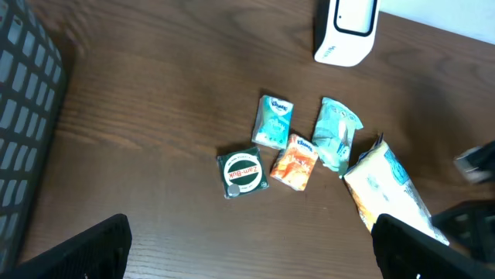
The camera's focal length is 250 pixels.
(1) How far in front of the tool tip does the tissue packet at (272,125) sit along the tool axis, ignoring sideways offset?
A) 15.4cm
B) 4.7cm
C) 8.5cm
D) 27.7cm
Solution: D
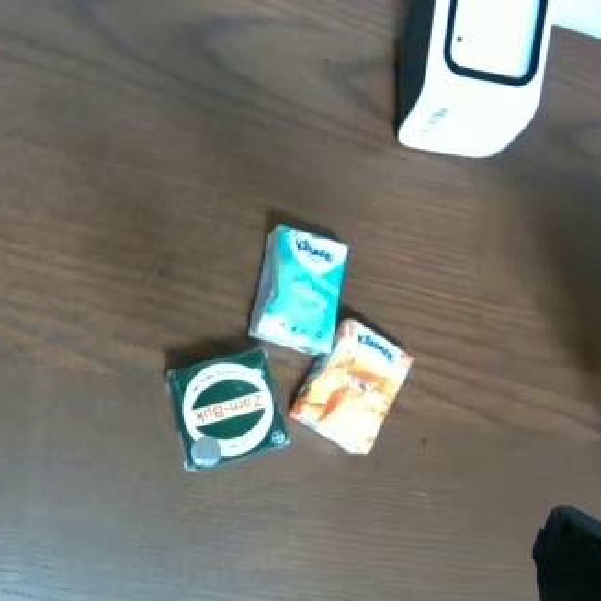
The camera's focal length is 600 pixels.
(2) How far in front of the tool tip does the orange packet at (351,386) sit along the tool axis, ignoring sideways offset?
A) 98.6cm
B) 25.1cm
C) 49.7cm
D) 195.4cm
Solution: B
